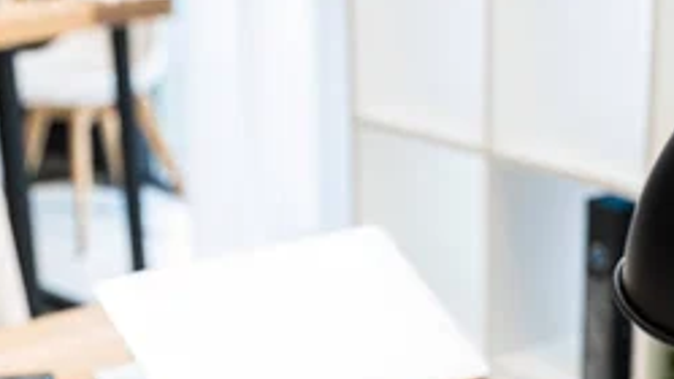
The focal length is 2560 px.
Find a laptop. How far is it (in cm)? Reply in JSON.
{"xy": [280, 339], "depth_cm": 200.2}
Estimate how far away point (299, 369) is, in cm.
198.9
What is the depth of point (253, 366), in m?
1.972
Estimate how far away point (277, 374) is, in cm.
197.5
